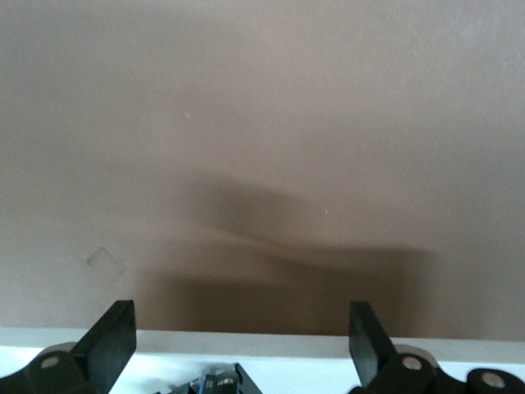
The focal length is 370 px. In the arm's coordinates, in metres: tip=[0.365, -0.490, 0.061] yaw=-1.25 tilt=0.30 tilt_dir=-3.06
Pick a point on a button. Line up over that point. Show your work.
Button: at (210, 390)
Spot straight below the gripper: (256, 241)
Offset right in the image ≈ -0.014 m
Offset up in the image ≈ -0.030 m
Image right, in the arm's axes = (cos(yaw), sin(yaw)) = (cos(-1.25), sin(-1.25)) = (0.315, -0.949)
Image up, in the arm's axes = (-sin(yaw), cos(yaw)) = (0.949, 0.315)
Move = offset right · image right + offset up · image up = -0.014 · (0.315, -0.949) + (-0.030) · (0.949, 0.315) = (-0.033, 0.004) m
Goal = tip + move = (0.365, -0.490) + (-0.033, 0.004) = (0.332, -0.486) m
Length of the move = √((-0.033)² + 0.004²) = 0.033 m
Lined up before the move (within 0.02 m)? 0.033 ≥ 0.02, so no
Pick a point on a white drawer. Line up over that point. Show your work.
White drawer: at (262, 342)
Spot straight below the gripper: (256, 241)
Offset right in the image ≈ 0.009 m
Offset up in the image ≈ -0.015 m
Image right, in the arm's axes = (cos(yaw), sin(yaw)) = (cos(-1.25), sin(-1.25)) = (0.315, -0.949)
Image up, in the arm's axes = (-sin(yaw), cos(yaw)) = (0.949, 0.315)
Move = offset right · image right + offset up · image up = 0.009 · (0.315, -0.949) + (-0.015) · (0.949, 0.315) = (-0.011, -0.013) m
Goal = tip + move = (0.365, -0.490) + (-0.011, -0.013) = (0.354, -0.503) m
Length of the move = √((-0.011)² + (-0.013)²) = 0.017 m
Lined up before the move (within 0.02 m)? 0.017 < 0.02, so yes
